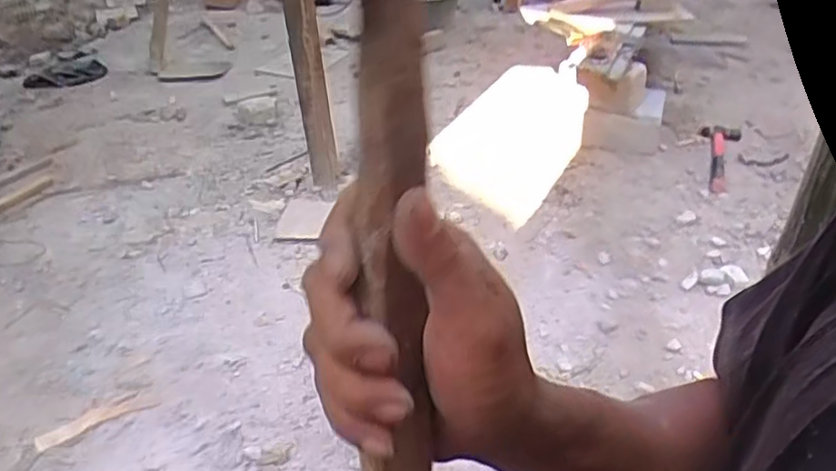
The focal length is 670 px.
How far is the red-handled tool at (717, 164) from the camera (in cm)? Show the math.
Edges: (732, 128), (713, 193)
True size parallel to the image plane ≈ 17.3 cm
Size in the image = sqrt((732 - 713)^2 + (193 - 128)^2) = 68 px
Depth = focal length * true size / size in the image = 670 * 17.3 / 68 = 170.5 cm
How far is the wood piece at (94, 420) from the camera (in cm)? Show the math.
Edges: (34, 444), (153, 395)
True size parallel to the image plane ≈ 21.1 cm
Size in the image = sqrt((153 - 34)^2 + (444 - 395)^2) = 129 px
Depth = focal length * true size / size in the image = 670 * 21.1 / 129 = 109.6 cm
